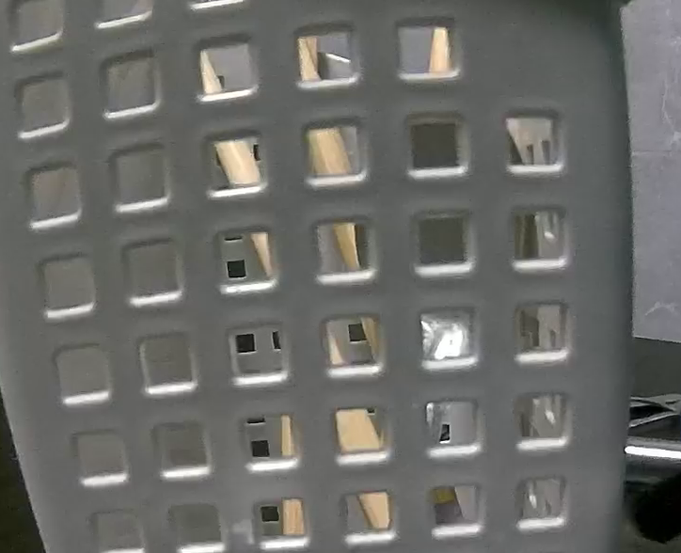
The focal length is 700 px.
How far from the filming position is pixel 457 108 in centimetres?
7.3

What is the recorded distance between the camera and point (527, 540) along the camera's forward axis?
8.0 centimetres

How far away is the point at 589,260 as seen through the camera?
7.7cm

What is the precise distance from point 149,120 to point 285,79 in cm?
1.5

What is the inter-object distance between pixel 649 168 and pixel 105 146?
0.49 meters

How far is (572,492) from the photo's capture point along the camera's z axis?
8.0 cm

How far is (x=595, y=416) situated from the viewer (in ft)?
0.26

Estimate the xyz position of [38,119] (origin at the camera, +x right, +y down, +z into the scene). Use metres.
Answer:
(-0.033, -0.019, 0.072)

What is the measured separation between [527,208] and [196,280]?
37 mm

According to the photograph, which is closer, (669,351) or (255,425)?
(255,425)

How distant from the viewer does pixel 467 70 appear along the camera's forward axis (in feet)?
0.24

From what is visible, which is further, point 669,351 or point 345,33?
point 669,351

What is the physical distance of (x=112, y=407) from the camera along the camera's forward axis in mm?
76

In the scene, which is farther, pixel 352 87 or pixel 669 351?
pixel 669 351

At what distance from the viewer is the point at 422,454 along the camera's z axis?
0.08 metres

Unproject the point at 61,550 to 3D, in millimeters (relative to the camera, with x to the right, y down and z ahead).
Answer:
(-36, 33, 78)

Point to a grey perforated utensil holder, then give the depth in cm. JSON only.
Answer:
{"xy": [292, 324], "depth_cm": 7.6}

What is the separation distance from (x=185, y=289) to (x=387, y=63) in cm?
3.3
